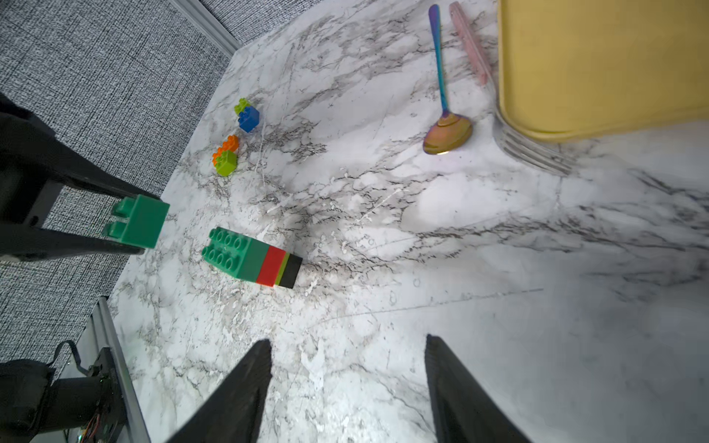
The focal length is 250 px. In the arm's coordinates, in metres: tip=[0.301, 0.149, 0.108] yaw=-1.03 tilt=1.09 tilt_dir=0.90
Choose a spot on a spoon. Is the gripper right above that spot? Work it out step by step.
Spoon: pixel (451, 130)
Going straight down, the gripper lands at: (429, 361)
Offset right in the image ~ 0.050 m
Offset up in the image ~ 0.157 m
Image right, in the arm's axes = (cos(yaw), sin(yaw)) = (cos(-1.03), sin(-1.03)) = (0.515, -0.857)
Image up, in the arm's axes = (-sin(yaw), cos(yaw)) = (0.857, 0.515)
Move = offset right * image right + offset up * image up = 0.050 * (0.515, -0.857) + 0.157 * (0.857, 0.515) = (0.160, 0.038) m
Target = tip + move = (0.301, 0.149) + (0.160, 0.038) = (0.461, 0.187) m
Length of the move = sqrt(0.160**2 + 0.038**2) = 0.164 m
Lined up (within 0.02 m)? 0.164 >= 0.02, so no
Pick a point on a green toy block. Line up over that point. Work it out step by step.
Green toy block: pixel (144, 209)
Going straight down, the gripper lands at: (429, 361)
Offset right in the image ~ -0.144 m
Offset up in the image ~ 0.085 m
Image right, in the arm's axes = (cos(yaw), sin(yaw)) = (cos(-1.03), sin(-1.03)) = (0.515, -0.857)
Image up, in the arm's axes = (-sin(yaw), cos(yaw)) = (0.857, 0.515)
Move = offset right * image right + offset up * image up = -0.144 * (0.515, -0.857) + 0.085 * (0.857, 0.515) = (-0.001, 0.167) m
Target = tip + move = (0.301, 0.149) + (-0.001, 0.167) = (0.300, 0.316) m
Length of the move = sqrt((-0.001)**2 + 0.167**2) = 0.167 m
Lined up already (within 0.02 m)? 0.167 >= 0.02, so no
